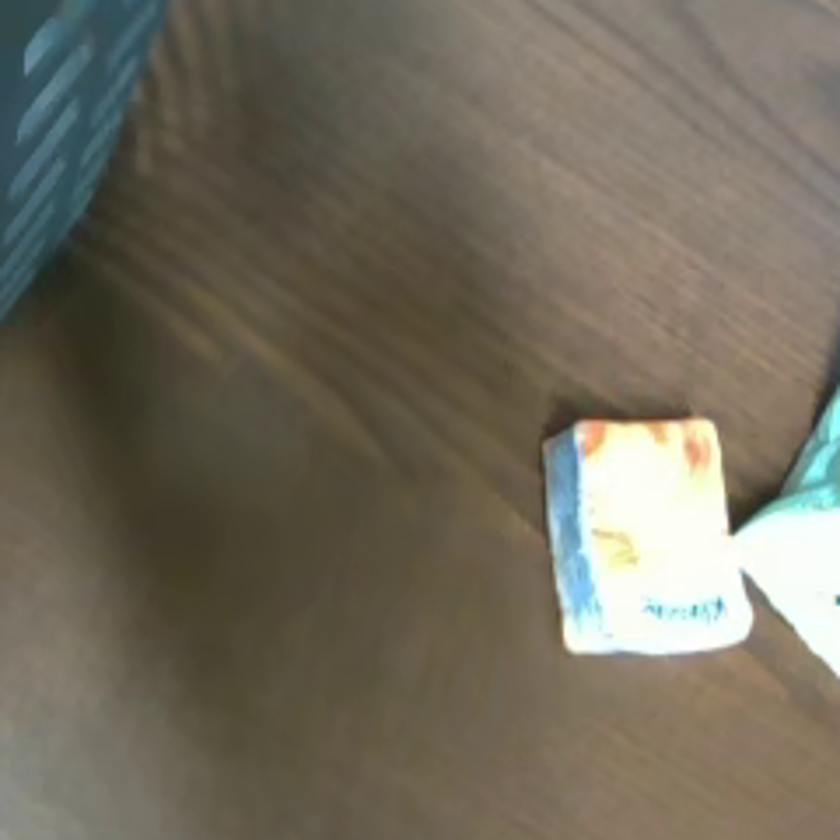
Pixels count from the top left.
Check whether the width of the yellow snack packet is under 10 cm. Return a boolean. True
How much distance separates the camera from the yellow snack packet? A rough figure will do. 37 cm.
